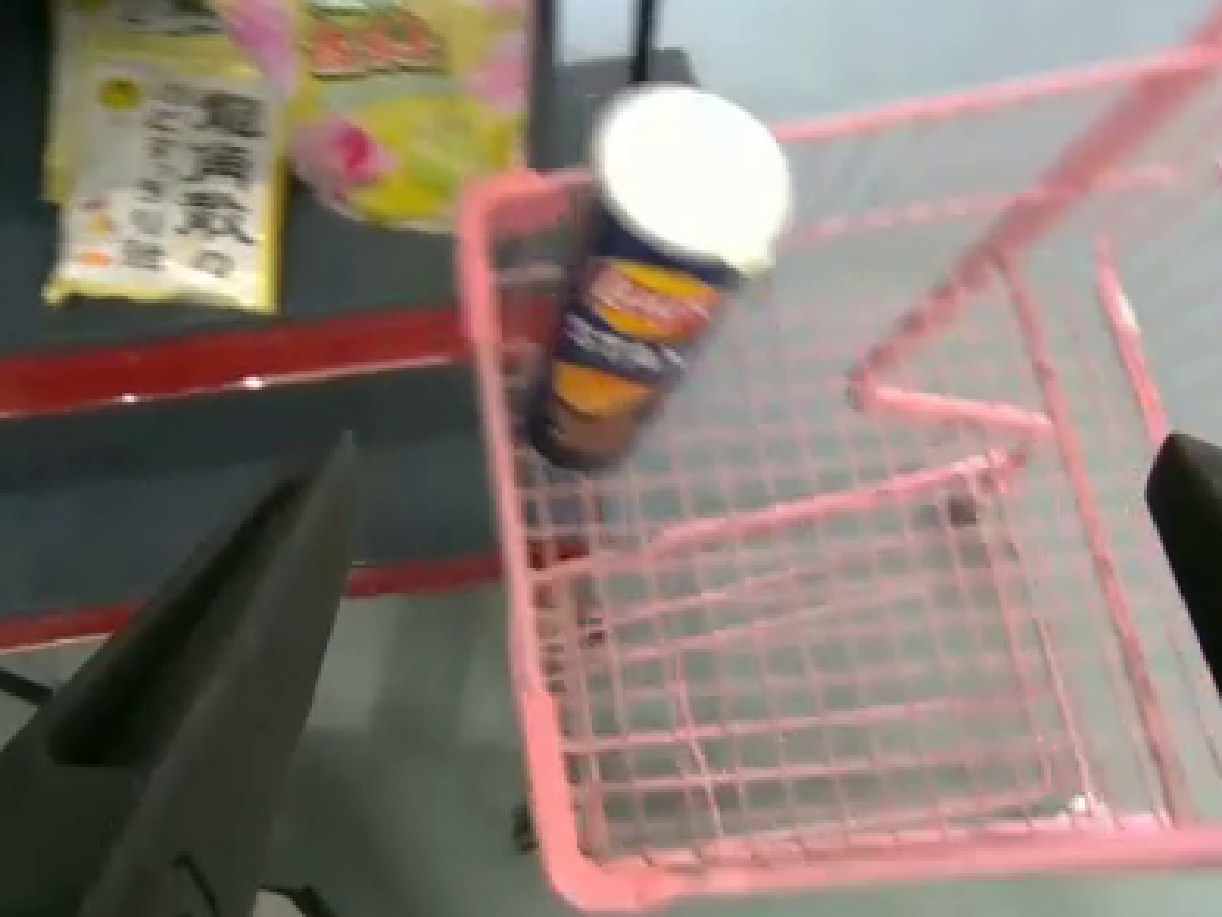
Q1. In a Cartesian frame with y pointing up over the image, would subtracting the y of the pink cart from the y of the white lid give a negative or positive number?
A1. positive

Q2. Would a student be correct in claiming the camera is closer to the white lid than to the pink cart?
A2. yes

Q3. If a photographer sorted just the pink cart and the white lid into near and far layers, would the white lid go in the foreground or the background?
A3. the foreground

